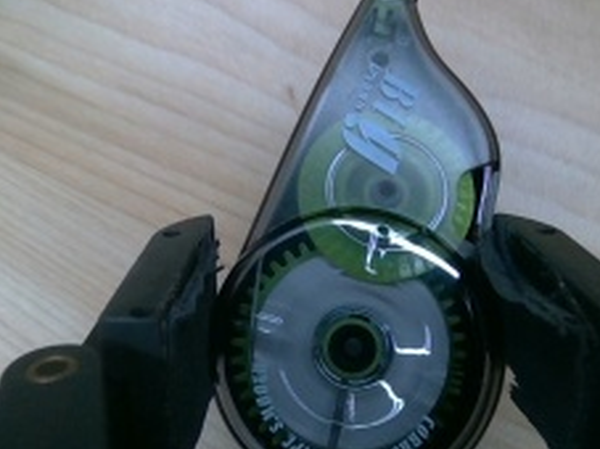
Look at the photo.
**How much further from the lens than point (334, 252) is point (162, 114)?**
65 millimeters

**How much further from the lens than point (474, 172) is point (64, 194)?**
54 millimeters

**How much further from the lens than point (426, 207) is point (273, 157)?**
57 millimeters

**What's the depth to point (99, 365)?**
67 millimeters

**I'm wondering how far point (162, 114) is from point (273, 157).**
32 millimeters

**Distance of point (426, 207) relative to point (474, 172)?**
10 millimeters

